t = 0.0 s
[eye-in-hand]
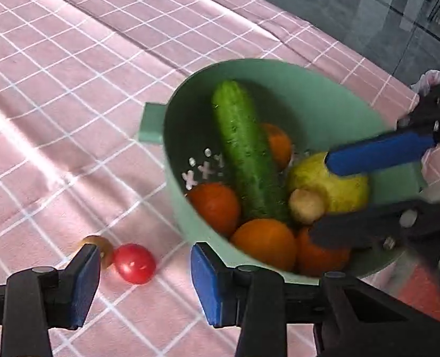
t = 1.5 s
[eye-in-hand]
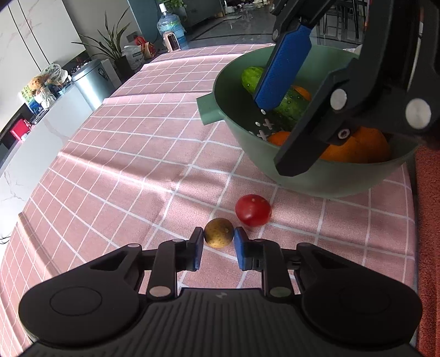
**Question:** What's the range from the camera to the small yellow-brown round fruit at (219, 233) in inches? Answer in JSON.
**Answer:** {"value_in": 5.7}

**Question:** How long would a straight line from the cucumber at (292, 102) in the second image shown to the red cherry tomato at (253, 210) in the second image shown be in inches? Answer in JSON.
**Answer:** {"value_in": 3.9}

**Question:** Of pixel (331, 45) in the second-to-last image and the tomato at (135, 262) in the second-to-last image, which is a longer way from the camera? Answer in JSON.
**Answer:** {"value": "pixel (331, 45) in the second-to-last image"}

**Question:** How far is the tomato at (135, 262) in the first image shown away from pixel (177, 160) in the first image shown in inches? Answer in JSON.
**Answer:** {"value_in": 3.0}

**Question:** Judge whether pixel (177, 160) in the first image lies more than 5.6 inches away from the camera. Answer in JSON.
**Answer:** {"value": true}

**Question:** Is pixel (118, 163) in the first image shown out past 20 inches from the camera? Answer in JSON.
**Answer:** {"value": false}

